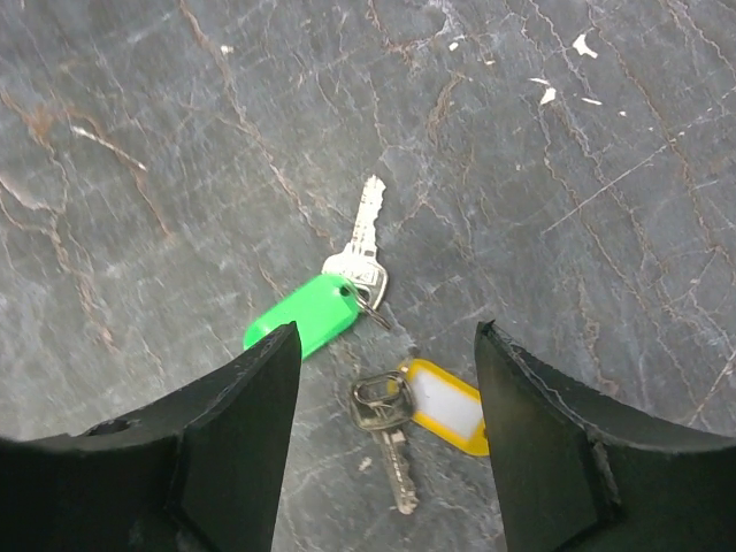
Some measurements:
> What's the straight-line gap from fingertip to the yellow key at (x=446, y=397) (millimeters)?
48 millimeters
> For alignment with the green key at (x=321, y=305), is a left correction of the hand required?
Yep
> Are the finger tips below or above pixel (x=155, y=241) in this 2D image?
Below
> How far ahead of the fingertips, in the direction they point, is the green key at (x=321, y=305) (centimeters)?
2.5 centimeters
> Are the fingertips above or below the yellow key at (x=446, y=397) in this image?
Above
